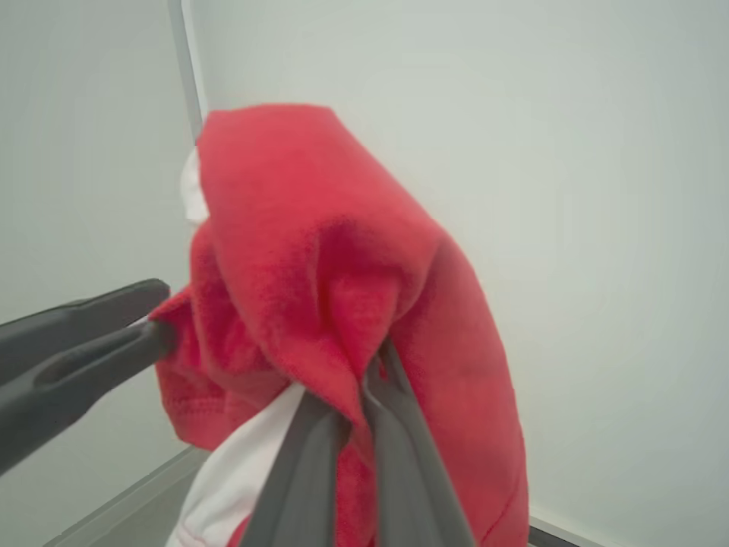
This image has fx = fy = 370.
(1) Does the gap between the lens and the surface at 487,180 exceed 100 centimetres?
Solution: no
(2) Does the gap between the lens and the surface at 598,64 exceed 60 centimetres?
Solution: no
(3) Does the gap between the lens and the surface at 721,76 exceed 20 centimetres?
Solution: yes
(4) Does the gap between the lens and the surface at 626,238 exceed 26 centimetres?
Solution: yes
